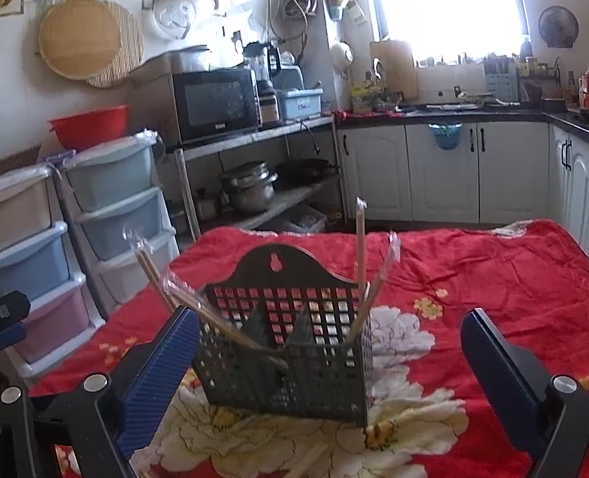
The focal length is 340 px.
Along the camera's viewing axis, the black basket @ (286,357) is 10.7 in out.
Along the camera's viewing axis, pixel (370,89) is 84.2 in out.
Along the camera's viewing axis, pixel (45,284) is 30.5 in out.
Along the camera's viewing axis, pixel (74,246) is 35.0 in out.
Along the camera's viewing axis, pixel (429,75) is 81.0 in out.
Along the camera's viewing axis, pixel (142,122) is 46.2 in out.
